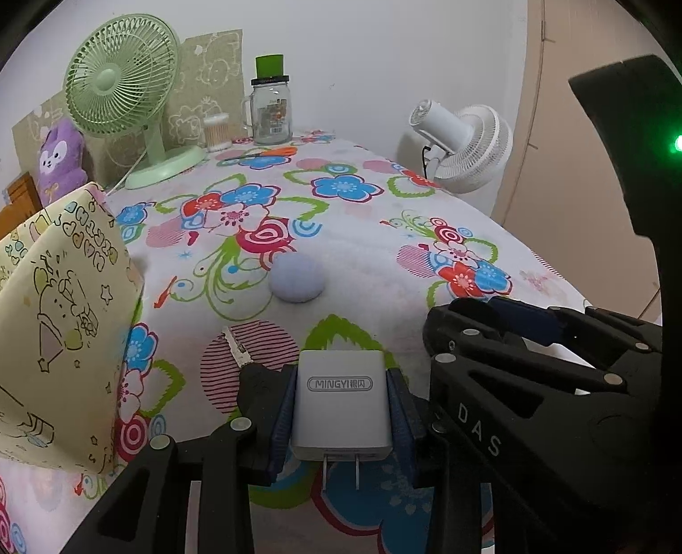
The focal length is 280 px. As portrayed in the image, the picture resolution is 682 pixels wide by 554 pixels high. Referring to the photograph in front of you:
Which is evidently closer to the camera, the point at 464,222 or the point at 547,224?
the point at 464,222

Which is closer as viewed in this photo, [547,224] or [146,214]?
[146,214]

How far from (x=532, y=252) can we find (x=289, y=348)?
0.249 m

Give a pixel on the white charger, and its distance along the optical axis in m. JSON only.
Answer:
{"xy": [341, 403], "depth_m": 0.099}

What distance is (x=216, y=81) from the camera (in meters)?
0.447

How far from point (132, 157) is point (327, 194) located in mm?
511

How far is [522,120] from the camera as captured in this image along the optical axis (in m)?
0.822

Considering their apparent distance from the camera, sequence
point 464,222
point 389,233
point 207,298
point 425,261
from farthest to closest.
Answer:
point 464,222, point 389,233, point 425,261, point 207,298

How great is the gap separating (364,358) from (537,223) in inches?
47.32

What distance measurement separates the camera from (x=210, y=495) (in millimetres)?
42

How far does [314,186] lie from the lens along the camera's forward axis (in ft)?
1.018

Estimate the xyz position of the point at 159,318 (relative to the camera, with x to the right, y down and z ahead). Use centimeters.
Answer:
(-12.5, 2.6, 15.8)

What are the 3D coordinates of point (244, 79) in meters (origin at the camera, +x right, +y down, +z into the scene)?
(-0.213, -0.451, 0.474)

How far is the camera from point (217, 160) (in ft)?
1.394

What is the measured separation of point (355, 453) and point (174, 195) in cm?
37.4

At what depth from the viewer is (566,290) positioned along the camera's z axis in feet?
0.628

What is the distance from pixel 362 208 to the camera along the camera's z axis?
0.269m

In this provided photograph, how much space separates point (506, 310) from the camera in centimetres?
13.9
